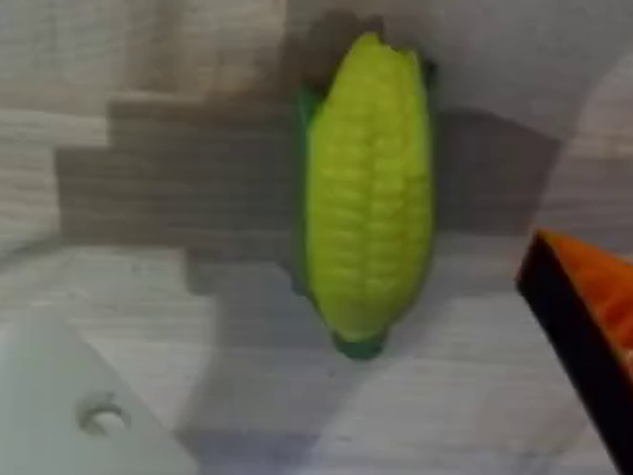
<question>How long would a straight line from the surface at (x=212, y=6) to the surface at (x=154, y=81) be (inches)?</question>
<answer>about 1.0 in</answer>
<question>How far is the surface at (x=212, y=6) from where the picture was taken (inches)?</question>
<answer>about 7.1 in</answer>
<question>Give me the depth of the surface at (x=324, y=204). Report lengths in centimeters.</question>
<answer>about 17.7 cm</answer>
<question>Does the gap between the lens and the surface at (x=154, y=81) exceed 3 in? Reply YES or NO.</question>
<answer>YES</answer>
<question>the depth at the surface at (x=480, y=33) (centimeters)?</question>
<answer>about 19.5 cm</answer>
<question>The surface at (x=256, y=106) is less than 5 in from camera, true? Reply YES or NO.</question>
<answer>NO</answer>
